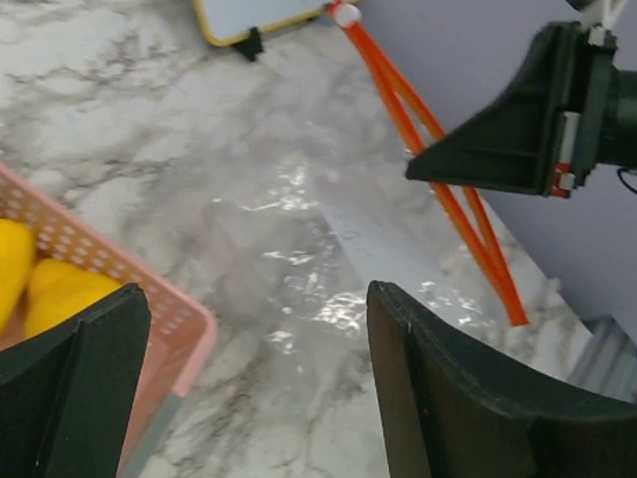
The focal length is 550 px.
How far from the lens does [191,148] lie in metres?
0.56

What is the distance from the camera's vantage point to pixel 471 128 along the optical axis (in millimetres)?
340

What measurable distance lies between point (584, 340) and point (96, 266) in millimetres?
647

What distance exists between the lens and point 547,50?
0.32 meters

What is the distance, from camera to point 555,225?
778 mm

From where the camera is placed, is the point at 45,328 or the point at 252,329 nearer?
the point at 45,328

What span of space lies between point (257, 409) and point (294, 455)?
0.05 metres

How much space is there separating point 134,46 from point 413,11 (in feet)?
1.29

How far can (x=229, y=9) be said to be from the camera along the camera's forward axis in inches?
23.77

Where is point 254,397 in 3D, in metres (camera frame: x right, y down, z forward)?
(-0.057, 0.141, 0.484)

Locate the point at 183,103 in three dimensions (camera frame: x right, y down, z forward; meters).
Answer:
(-0.145, -0.145, 0.575)

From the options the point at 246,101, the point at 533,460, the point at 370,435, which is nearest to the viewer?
the point at 533,460

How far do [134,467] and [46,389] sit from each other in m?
0.30

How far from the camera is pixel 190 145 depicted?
557 millimetres

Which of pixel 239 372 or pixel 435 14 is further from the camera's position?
pixel 435 14

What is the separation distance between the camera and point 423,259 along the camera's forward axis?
665 millimetres

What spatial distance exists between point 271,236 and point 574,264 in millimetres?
468

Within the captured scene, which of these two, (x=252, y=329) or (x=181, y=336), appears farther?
(x=252, y=329)

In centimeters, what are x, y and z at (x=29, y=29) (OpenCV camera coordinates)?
(-28.5, -20.7, 51.4)

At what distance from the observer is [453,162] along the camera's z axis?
34.7cm

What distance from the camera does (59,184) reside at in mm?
468

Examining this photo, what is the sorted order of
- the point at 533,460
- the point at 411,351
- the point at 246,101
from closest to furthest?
the point at 533,460
the point at 411,351
the point at 246,101

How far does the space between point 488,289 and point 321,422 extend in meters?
0.31
